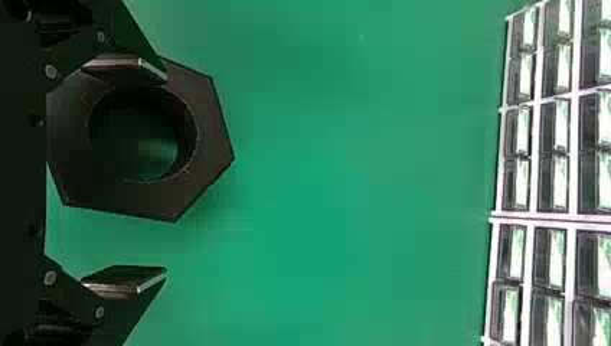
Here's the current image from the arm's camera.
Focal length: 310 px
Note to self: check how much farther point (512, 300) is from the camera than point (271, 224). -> approximately 9.6 centimetres
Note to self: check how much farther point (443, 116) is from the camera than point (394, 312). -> approximately 6.5 centimetres
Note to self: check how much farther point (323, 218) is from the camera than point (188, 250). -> approximately 5.8 centimetres
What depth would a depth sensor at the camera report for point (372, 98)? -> approximately 36.3 centimetres
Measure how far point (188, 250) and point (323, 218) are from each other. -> approximately 13.3 centimetres
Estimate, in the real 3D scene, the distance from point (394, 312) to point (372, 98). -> approximately 24.6 centimetres
